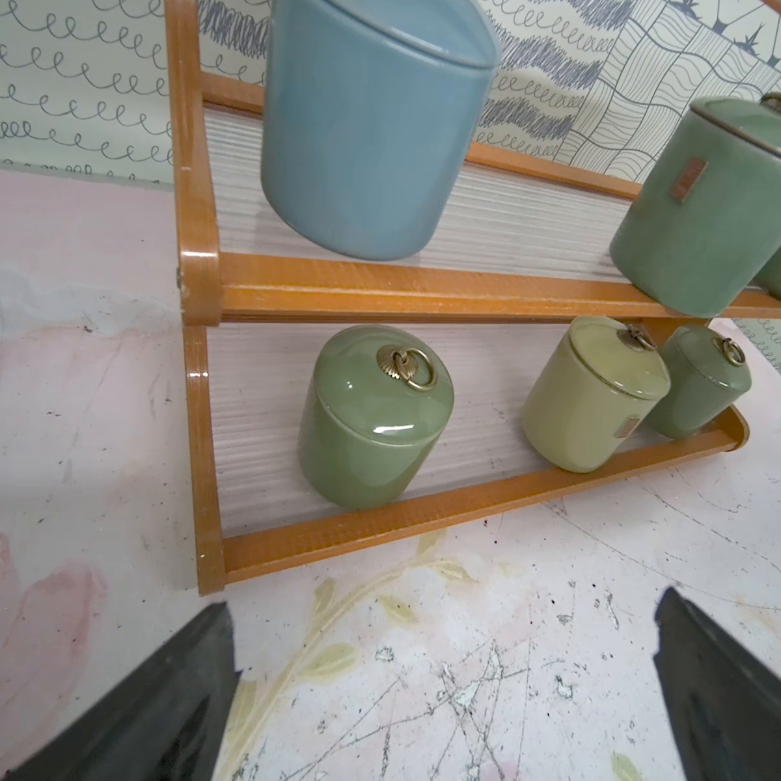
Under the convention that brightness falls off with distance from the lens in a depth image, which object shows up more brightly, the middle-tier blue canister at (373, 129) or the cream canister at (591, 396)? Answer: The middle-tier blue canister
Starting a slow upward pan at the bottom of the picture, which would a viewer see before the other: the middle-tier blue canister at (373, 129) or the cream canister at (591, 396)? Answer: The cream canister
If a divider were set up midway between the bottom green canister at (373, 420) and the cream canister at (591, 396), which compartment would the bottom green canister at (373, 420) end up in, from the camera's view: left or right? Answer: Left
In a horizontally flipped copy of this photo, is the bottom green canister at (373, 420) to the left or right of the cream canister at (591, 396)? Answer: Right
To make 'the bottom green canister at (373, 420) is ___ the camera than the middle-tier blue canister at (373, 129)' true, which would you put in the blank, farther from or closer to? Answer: Farther from
